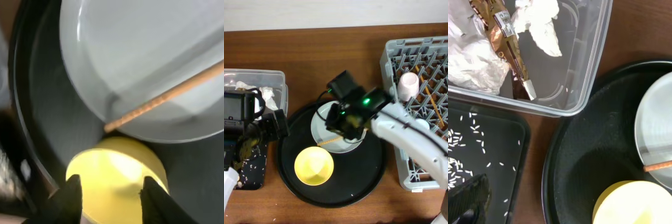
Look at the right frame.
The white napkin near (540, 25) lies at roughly 26.1cm from the camera.
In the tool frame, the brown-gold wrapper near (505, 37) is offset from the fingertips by 9.9cm left, 4.7cm up and 18.1cm forward.
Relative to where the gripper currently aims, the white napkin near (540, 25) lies 6.4cm left and 5.8cm up.
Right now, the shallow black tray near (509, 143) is 20.5cm from the gripper tips.
